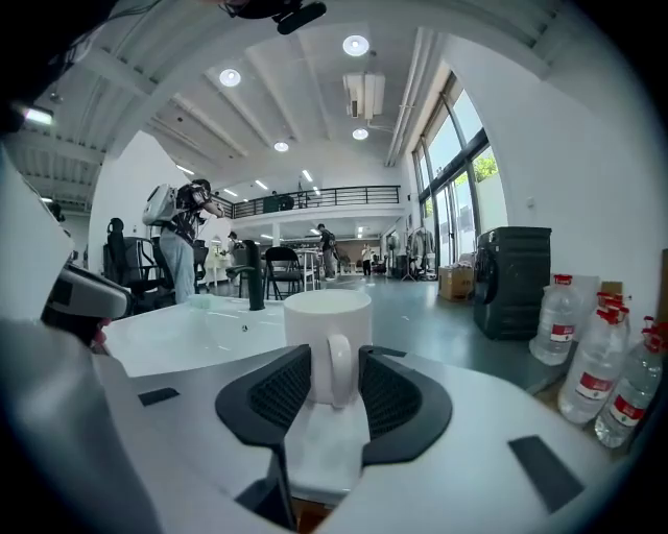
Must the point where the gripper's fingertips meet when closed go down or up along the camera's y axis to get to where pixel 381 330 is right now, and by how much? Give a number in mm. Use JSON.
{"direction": "down", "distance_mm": 494}

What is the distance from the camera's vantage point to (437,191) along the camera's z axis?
11.345 feet

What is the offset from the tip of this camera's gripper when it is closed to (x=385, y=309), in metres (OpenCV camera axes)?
(0.654, 0.454, 1.798)

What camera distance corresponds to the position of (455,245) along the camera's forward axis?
115.05 inches

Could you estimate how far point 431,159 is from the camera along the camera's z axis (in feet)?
11.59

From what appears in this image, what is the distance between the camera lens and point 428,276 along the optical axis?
12.519ft

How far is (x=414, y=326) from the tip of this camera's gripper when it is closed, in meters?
1.48

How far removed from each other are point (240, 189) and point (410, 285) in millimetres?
7691

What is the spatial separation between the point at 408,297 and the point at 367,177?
534.1cm

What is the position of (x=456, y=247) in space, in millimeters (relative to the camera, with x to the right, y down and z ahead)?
(2650, -470, 2899)

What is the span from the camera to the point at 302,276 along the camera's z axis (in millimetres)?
2063

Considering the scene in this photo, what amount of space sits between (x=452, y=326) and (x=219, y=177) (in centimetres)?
926.9

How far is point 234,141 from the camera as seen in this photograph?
178.74 inches

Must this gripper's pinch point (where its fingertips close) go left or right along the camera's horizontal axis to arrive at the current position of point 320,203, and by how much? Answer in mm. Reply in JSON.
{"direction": "left", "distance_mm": 535}

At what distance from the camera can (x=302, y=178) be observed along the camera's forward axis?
5852mm

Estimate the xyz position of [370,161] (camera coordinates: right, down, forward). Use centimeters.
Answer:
(143.4, -437.6, 554.2)

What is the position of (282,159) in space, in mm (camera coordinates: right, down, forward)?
(-2163, -4582, 5570)

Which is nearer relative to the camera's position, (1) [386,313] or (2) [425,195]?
(1) [386,313]

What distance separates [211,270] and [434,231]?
631.6cm

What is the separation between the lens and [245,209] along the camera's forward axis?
6133 mm

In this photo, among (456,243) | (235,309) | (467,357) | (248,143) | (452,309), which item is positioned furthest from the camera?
(248,143)

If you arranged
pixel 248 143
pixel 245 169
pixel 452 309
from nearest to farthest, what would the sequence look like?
pixel 452 309, pixel 248 143, pixel 245 169

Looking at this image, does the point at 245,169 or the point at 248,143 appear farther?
the point at 245,169

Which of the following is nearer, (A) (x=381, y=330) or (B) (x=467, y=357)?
(B) (x=467, y=357)

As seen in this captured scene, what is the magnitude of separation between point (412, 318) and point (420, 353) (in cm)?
65.5

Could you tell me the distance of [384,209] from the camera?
5.60 m

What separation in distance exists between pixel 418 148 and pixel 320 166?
369.1 cm
